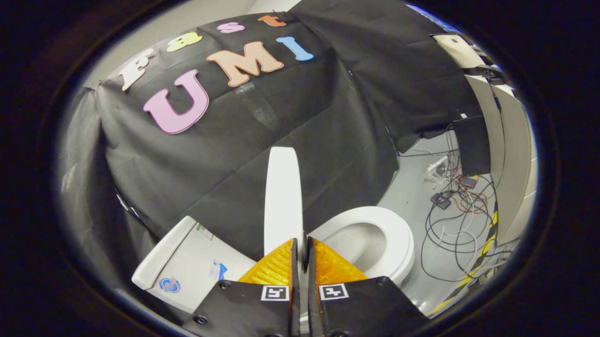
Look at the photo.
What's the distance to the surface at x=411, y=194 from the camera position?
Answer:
75.7 cm
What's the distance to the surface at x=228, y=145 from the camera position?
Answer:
64.4 cm
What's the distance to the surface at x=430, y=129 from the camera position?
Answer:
103.4 cm
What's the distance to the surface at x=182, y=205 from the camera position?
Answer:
53.4 cm
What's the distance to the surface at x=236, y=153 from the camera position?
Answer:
65.6 cm
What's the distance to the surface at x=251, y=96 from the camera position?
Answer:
67.6 cm
